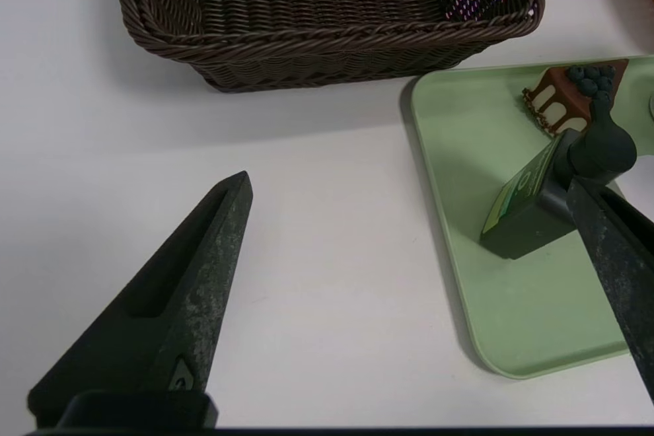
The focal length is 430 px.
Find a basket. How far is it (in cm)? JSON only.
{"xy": [286, 35], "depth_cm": 27.7}
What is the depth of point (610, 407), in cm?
31.9
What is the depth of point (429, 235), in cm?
34.8
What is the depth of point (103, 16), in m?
0.377
